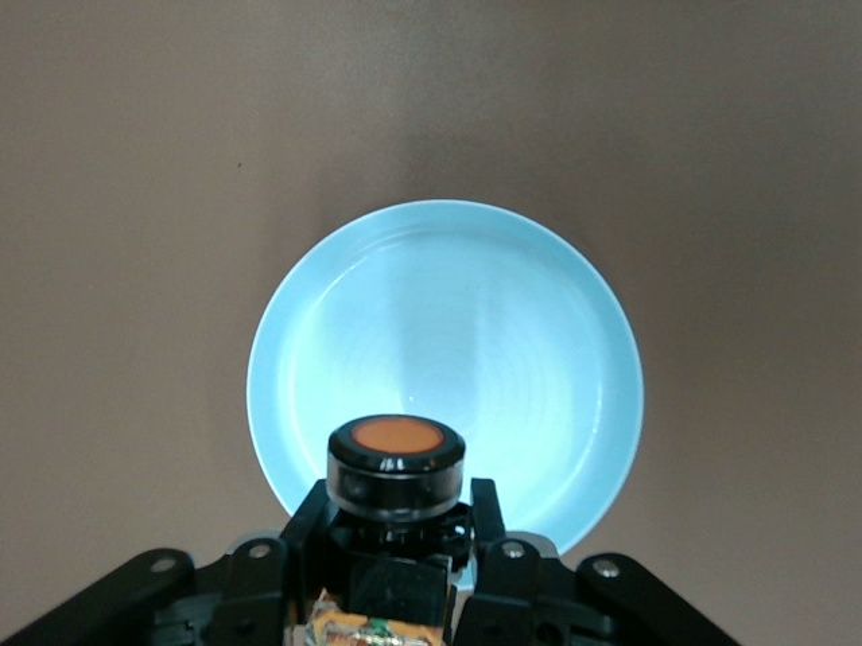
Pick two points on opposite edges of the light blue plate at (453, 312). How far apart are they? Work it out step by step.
Physical span: about 18.3 cm
Edge pixels: (255, 339), (641, 394)
Span in pixels = sqrt((641 - 255)^2 + (394 - 339)^2) = 390 px
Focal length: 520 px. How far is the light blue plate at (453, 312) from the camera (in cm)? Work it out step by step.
Distance from the camera = focal length * physical span / span in pixels = 520 * 18.3 / 390 = 24.4 cm
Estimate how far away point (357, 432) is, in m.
0.14
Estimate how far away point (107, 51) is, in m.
0.26
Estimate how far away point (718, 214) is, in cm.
25.1
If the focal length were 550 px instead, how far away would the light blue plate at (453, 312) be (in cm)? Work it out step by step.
Distance from the camera = focal length * physical span / span in pixels = 550 * 18.3 / 390 = 25.8 cm
